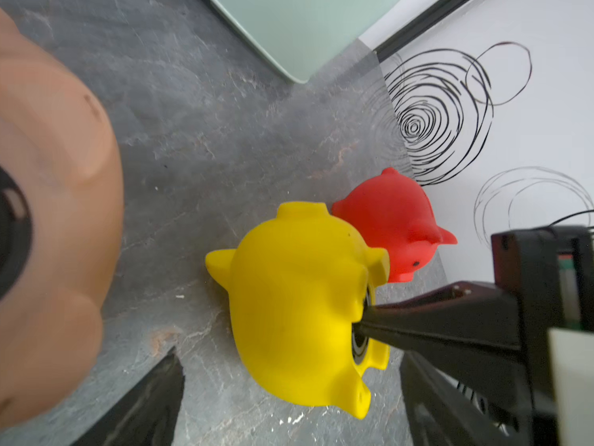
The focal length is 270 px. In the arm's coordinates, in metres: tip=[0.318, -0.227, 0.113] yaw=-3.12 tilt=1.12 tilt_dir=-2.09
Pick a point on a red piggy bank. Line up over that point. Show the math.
Red piggy bank: pixel (386, 207)
Spot straight below the gripper: (163, 351)
Error right in the image ~ 0.184 m
Error up in the image ~ 0.126 m
Image right, in the arm's axes = (cos(yaw), sin(yaw)) = (cos(-3.12), sin(-3.12)) = (-1.000, -0.022)
Image up, in the arm's axes = (-sin(yaw), cos(yaw)) = (0.022, -1.000)
Move = error right * image right + error up * image up = 0.184 * (-1.000, -0.022) + 0.126 * (0.022, -1.000) = (-0.181, -0.130) m
Target = tip + move = (0.318, -0.227) + (-0.181, -0.130) = (0.137, -0.357) m
Distance to move = sqrt((-0.181)**2 + (-0.130)**2) = 0.223 m
Lined up to begin with (within 0.02 m)? 0.223 >= 0.02, so no
